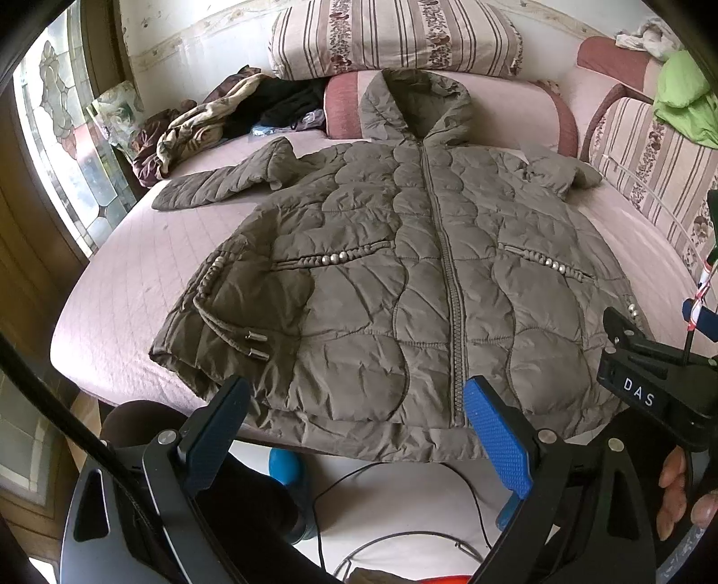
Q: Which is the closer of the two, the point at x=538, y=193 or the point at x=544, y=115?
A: the point at x=538, y=193
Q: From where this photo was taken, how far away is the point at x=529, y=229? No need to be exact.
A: ~0.30 m
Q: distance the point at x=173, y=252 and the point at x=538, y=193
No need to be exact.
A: ~0.64 m
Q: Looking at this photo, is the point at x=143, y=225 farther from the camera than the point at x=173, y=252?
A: yep
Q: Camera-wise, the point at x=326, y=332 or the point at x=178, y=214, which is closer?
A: the point at x=326, y=332
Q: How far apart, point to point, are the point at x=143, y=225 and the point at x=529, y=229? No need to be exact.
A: ~0.75 m
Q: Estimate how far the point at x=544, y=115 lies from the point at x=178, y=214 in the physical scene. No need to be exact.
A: ~1.05 m
